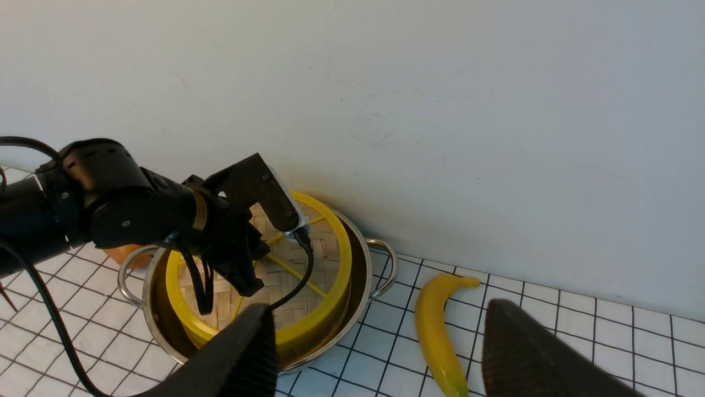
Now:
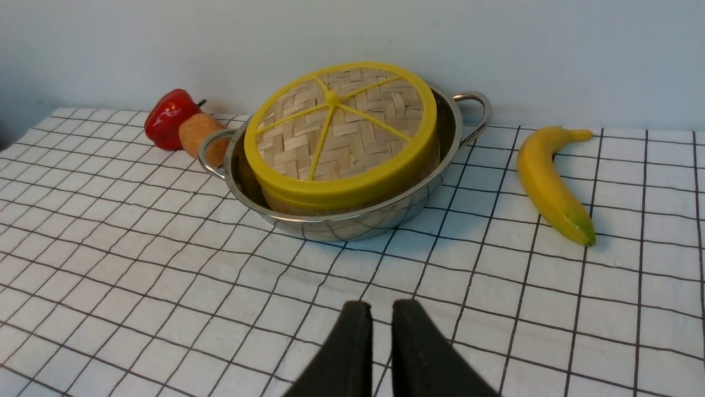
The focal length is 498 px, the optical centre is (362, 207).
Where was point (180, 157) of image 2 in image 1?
[93, 250]
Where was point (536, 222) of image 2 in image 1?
[424, 373]
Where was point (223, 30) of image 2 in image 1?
[154, 133]
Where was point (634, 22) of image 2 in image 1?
[521, 210]
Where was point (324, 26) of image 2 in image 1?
[256, 152]
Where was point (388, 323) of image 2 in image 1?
out of view
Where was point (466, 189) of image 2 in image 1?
[370, 327]
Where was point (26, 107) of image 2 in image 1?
out of view
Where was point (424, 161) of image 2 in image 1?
[335, 316]
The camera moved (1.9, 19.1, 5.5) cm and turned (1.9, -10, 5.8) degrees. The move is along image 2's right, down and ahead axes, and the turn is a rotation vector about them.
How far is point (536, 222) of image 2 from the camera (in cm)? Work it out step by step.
Match in image 1: (424, 373)
Lens distortion: small
With the camera's turn undone = (424, 373) rotated by (-1.9, 10, -5.8) degrees = (535, 387)
Disparity in y = 387 - 222 = 165 px
Pixels from centre = 387 - 207 = 180 px
Depth = (focal length · move down - pixels from centre · move ahead) / disparity = (498 · 19.1 - 180 · 5.5) / 165 = (9511.8 - 990) / 165 = 8521.8 / 165 = 51.6 cm
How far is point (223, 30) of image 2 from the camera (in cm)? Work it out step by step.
Match in image 1: (154, 133)
Lens distortion: small
With the camera's turn undone = (154, 133) rotated by (-1.9, 10, -5.8) degrees = (245, 169)
Disparity in y = 169 - 30 = 139 px
Pixels from centre = 169 - 207 = -38 px
Depth = (focal length · move down - pixels from centre · move ahead) / disparity = (498 · 19.1 - (-38) · 5.5) / 139 = (9511.8 - (-209)) / 139 = 9720.8 / 139 = 69.9 cm
